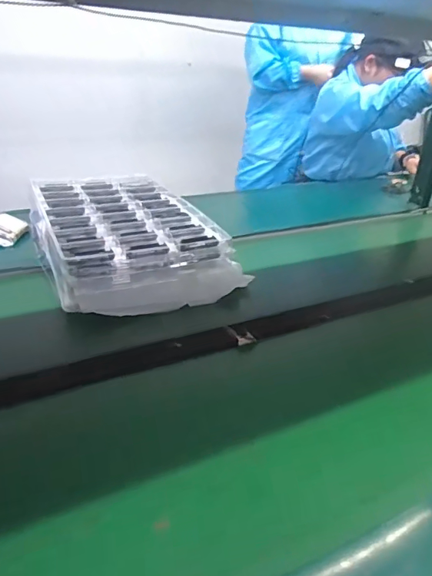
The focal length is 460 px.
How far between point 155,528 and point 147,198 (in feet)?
2.369

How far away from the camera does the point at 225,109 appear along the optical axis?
2532 mm

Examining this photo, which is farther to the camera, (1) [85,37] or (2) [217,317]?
(1) [85,37]

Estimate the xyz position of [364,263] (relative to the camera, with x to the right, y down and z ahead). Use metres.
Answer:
(0.395, -0.066, 1.208)

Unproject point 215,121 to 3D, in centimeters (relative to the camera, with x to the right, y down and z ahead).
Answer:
(-0.2, -93.8, 256.6)

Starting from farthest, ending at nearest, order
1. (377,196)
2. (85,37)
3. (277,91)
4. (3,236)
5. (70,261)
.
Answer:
(85,37) > (277,91) > (377,196) > (3,236) > (70,261)

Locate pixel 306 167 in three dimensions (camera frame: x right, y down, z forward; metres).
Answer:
(0.326, -0.434, 1.642)

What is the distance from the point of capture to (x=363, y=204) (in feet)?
4.415

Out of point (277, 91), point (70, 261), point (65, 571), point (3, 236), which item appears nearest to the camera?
point (65, 571)

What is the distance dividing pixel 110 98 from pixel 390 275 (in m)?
1.807

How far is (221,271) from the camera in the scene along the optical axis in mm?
785

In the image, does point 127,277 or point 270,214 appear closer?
point 127,277

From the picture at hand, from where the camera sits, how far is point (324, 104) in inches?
58.21

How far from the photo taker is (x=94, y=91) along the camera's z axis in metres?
2.315

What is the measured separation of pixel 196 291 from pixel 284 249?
0.484 meters

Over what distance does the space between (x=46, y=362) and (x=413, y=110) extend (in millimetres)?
1099

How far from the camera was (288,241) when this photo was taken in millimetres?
1199

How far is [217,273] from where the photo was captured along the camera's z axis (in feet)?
2.568

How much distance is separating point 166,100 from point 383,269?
171.6cm

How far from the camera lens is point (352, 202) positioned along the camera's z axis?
139.6 cm

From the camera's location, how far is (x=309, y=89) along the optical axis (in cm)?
171.4

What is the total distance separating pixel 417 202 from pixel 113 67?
5.671 feet
